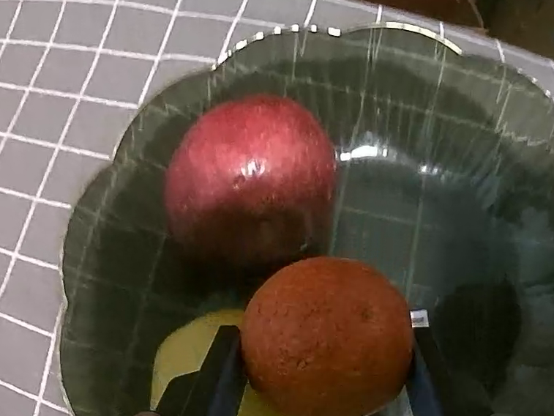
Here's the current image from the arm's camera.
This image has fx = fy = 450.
Suppose the orange near (327, 340) and the red apple were aligned directly in front of the lens, one behind the other. Which would hide the other, the red apple or the orange near (327, 340)? -> the orange
Consider two claims. First: the red apple is farther from the lens than the orange near (327, 340). Second: the orange near (327, 340) is farther from the lens than the red apple. Which one is wrong, the second claim or the first claim? -> the second claim
